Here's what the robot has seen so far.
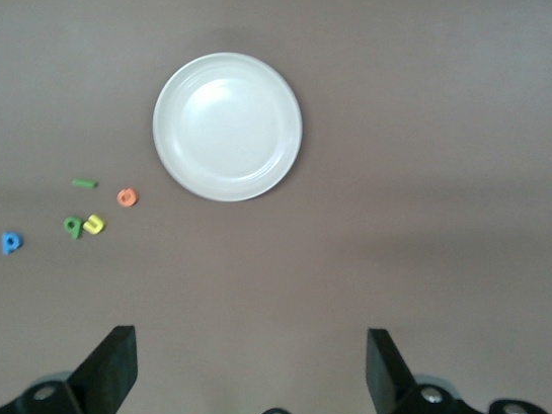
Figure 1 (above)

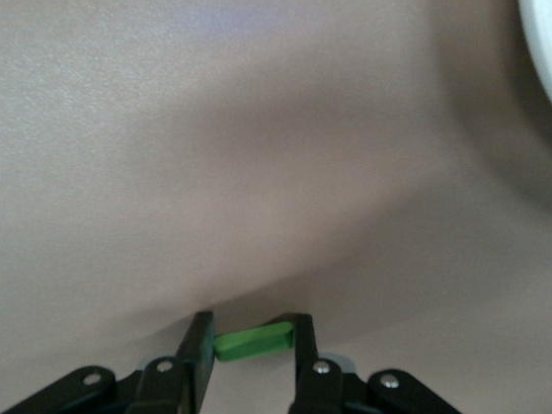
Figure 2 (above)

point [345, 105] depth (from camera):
140 mm
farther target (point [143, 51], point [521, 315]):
point [521, 315]
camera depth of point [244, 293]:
157 mm
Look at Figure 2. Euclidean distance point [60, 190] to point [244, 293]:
79 mm
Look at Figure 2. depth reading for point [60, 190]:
143 mm
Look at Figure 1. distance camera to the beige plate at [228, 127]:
546 mm
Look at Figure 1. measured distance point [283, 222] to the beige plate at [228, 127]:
159 mm
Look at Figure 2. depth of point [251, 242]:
152 mm
